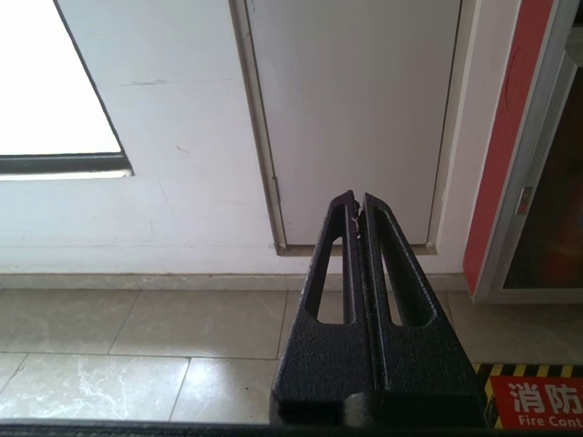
> What's the distance from my viewpoint to the surface at <68, 115>?
1.25 m.
> What's the camera's distance to the surface at <97, 411>?
1.28 m.
> What distance is the surface at <25, 161> from the camera at?
1.37 m.
